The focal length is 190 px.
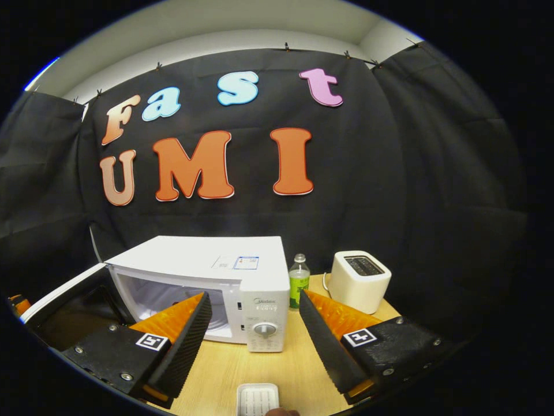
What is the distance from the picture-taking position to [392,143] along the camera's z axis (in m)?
0.71

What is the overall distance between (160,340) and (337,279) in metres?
0.55

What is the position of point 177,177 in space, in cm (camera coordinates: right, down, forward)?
(-40.8, -14.7, 67.5)

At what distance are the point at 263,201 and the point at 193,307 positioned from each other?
2.035ft

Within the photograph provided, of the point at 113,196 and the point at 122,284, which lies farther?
the point at 113,196

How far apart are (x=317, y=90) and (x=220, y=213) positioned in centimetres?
78.1

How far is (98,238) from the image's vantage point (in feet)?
2.02

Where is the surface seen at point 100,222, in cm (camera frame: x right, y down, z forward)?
(-89.4, 7.7, 61.2)

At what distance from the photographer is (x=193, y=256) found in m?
0.37

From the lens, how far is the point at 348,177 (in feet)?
2.38

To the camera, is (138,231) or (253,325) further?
(138,231)

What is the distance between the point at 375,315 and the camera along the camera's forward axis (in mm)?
394

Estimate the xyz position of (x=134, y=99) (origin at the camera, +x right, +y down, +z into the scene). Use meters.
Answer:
(-0.708, -0.665, 0.578)

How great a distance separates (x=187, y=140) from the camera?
0.66m

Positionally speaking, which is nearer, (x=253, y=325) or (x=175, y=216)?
(x=253, y=325)

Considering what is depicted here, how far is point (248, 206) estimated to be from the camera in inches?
28.25

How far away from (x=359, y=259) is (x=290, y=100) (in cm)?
75.1

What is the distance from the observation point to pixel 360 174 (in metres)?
0.72

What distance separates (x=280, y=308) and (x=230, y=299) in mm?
92

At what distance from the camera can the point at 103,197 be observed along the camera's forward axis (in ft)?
2.01

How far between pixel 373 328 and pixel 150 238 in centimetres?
89.5
